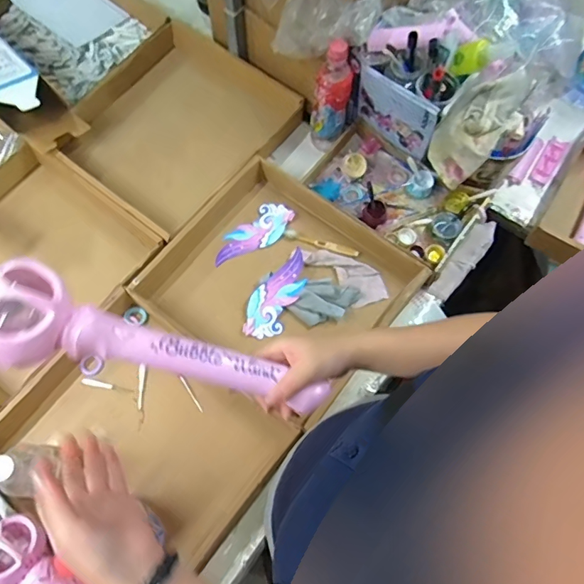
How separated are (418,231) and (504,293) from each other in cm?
52.7

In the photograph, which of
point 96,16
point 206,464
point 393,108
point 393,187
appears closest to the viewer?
point 206,464

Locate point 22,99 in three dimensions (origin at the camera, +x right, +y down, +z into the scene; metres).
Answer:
(-0.439, -0.310, 0.711)

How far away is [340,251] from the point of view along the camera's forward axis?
0.81 m

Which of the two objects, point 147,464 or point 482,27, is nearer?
point 147,464

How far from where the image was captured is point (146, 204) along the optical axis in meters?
0.83

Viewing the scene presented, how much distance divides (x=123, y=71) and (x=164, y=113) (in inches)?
4.46

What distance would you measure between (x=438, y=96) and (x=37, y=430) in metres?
0.82

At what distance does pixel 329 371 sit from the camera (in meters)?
0.46

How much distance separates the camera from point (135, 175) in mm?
845

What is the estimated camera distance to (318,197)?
800mm

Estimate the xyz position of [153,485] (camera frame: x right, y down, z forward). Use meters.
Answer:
(-0.216, 0.302, 0.648)

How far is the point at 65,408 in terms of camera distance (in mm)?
669

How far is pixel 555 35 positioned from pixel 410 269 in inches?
20.40

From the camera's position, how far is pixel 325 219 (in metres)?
0.83

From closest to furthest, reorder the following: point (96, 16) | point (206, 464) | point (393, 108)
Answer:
1. point (206, 464)
2. point (393, 108)
3. point (96, 16)

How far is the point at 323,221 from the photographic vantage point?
842 mm

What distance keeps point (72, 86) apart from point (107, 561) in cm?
88.7

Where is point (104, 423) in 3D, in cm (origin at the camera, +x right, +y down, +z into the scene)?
(-30.4, 21.4, 67.7)

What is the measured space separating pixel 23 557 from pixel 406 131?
0.87 meters

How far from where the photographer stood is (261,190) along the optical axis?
2.816 ft

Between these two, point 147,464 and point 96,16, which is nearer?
point 147,464

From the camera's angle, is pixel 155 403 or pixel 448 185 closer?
pixel 155 403
